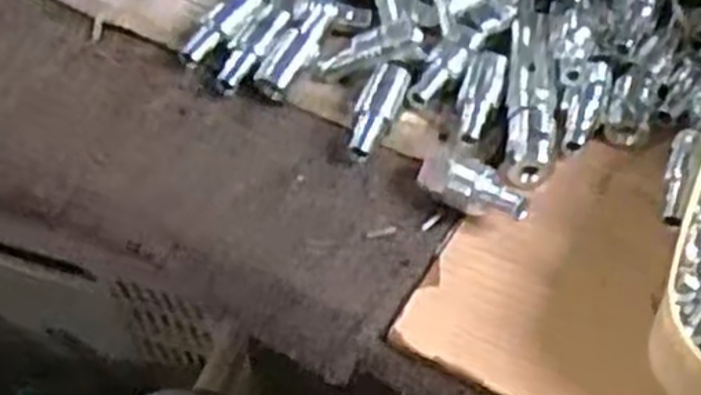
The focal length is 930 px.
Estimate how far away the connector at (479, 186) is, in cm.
41.1
